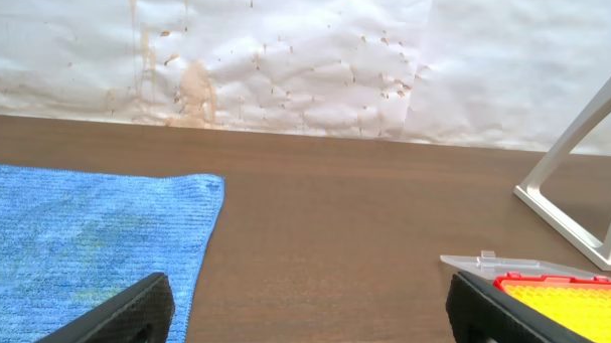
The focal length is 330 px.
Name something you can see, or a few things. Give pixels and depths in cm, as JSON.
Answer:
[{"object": "papered wall", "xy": [309, 59], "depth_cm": 56.4}]

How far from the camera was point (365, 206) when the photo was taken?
440 mm

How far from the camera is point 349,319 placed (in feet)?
0.944

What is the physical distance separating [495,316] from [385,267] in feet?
0.948

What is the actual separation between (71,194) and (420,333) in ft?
1.342

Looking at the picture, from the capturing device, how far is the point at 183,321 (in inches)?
10.41

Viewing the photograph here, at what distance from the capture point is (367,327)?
0.283m

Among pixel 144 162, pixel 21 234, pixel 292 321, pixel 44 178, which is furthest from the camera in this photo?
pixel 144 162

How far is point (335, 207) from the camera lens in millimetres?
429

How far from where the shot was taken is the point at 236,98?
583mm

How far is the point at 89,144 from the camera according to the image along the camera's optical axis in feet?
1.630

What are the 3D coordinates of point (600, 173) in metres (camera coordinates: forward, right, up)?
(0.627, 0.565, -0.004)

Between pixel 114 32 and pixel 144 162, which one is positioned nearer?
pixel 144 162

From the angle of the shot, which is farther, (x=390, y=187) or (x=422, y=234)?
(x=390, y=187)

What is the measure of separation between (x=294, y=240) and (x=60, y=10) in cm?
51.3

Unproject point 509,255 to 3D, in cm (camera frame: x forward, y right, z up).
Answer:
(38.7, 24.2, -10.0)

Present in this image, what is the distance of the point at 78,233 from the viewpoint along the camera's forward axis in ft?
1.091

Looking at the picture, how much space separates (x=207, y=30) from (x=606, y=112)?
21.95 inches
